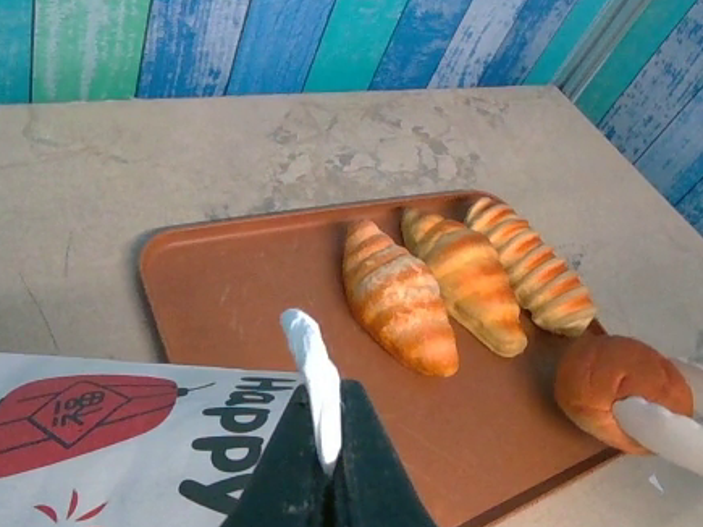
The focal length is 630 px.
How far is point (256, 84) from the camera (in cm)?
67.0
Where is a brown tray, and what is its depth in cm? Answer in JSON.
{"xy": [485, 442], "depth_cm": 45.1}
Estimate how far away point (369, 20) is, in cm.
68.1
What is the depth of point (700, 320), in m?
0.65
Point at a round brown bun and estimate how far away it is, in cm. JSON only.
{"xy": [603, 369], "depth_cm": 45.3}
